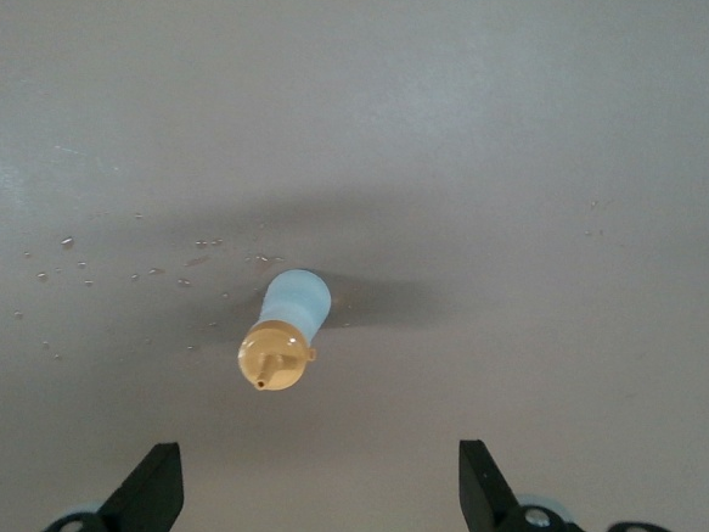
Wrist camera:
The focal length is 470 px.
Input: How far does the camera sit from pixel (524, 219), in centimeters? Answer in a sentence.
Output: From where the picture was taken, pixel (524, 219) is about 50 cm away.
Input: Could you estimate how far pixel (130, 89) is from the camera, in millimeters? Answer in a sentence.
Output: The distance between the lens and pixel (130, 89) is 475 mm.
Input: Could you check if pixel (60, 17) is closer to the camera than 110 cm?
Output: yes
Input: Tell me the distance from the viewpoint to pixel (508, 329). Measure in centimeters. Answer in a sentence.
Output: The depth of pixel (508, 329) is 52 cm.
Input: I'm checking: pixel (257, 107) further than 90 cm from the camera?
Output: no
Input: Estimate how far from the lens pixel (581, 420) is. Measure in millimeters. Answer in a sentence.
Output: The z-distance from the camera to pixel (581, 420) is 548 mm.
